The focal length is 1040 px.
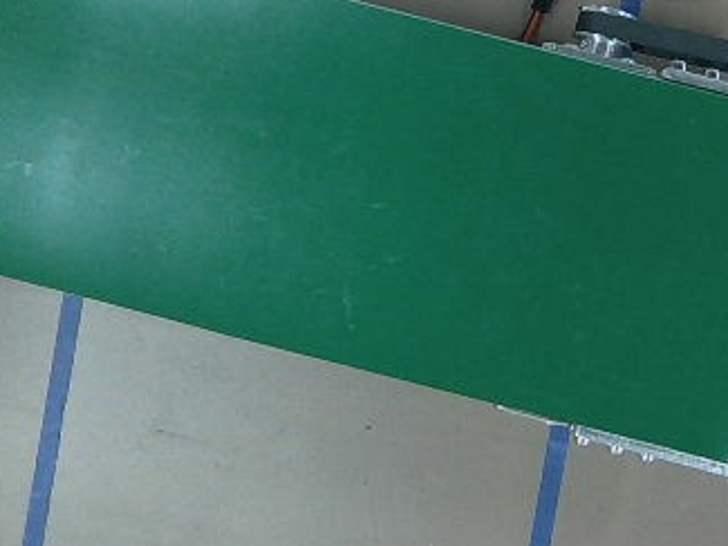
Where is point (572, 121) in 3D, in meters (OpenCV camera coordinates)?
(0.088, -0.064, 0.428)

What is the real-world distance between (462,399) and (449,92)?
159 millimetres

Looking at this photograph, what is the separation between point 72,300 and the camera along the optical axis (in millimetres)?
535

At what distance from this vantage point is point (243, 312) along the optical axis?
1.491 feet

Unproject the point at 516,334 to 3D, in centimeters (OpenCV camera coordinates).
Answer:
(6.5, 2.6, 43.9)

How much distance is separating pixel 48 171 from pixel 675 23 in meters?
0.295

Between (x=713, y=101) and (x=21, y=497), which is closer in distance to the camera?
(x=713, y=101)

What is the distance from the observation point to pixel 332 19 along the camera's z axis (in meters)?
0.439

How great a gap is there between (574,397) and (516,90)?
133 mm

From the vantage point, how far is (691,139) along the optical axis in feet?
1.381

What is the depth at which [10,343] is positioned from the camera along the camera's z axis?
1.774 feet

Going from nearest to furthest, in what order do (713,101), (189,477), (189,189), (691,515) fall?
(713,101), (189,189), (691,515), (189,477)

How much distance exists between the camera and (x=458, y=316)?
17.39 inches

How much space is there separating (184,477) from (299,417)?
64 mm

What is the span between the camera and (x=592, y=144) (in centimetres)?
42.7

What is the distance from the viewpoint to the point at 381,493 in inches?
20.56

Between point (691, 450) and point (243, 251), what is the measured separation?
0.208 m

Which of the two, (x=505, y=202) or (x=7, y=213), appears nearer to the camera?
(x=505, y=202)

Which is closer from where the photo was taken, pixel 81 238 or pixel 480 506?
pixel 81 238

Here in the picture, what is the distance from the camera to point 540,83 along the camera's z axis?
42.8cm

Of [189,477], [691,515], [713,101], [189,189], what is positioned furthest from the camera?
[189,477]

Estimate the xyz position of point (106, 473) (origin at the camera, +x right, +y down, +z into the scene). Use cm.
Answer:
(-12.5, 9.8, 54.0)

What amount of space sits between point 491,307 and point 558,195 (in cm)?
5.6
